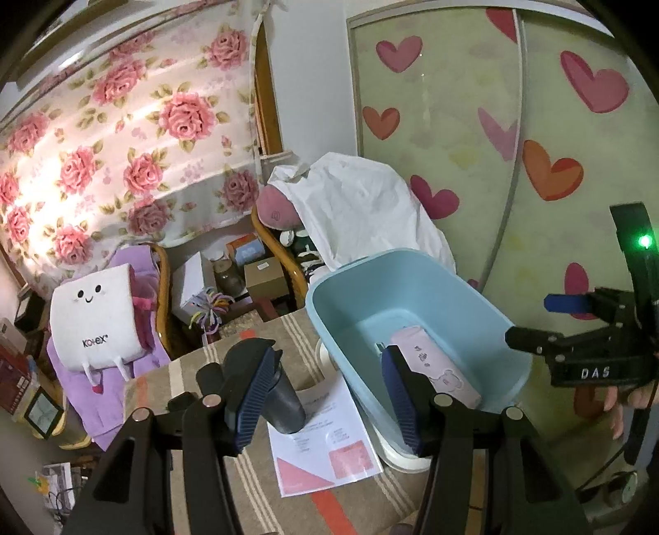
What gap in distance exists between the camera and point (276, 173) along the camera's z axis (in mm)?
818

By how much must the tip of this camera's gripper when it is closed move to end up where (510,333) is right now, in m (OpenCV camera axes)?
(0.150, 0.004, 0.032)

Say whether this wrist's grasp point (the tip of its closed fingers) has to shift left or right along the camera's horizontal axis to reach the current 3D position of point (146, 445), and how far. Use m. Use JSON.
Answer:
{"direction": "left", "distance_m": 0.053}

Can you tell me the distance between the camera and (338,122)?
3.265 ft

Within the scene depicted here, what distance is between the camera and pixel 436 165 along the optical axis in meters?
0.77

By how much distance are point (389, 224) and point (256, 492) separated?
2.741 feet

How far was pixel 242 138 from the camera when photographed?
82.8 centimetres

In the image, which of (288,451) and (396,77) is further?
(396,77)

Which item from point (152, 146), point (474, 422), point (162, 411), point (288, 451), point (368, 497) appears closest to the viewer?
point (474, 422)

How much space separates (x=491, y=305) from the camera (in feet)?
1.12

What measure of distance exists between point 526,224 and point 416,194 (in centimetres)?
46.7

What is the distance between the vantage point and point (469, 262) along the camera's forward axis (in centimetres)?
82.6

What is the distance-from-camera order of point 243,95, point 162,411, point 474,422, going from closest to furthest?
point 474,422, point 162,411, point 243,95

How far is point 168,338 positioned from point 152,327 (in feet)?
0.20

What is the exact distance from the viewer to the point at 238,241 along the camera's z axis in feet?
3.41

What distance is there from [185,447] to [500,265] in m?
0.94

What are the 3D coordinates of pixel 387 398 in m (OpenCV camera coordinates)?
(0.109, 0.198, 0.402)

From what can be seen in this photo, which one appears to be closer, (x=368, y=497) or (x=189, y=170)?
(x=368, y=497)

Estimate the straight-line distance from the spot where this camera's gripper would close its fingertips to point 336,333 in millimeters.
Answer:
373

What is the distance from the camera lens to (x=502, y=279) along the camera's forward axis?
739 mm

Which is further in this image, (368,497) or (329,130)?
(329,130)

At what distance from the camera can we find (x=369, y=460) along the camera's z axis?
0.32 m

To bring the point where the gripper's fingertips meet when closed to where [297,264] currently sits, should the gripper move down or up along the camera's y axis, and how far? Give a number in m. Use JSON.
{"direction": "up", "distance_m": 0.095}

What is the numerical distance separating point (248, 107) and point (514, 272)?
1127 millimetres

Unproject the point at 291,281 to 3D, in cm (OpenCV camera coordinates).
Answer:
(-12.2, -1.1, 92.8)

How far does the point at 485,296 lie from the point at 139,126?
145.1 centimetres

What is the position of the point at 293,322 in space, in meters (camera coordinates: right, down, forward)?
(-0.072, 0.086, 0.565)
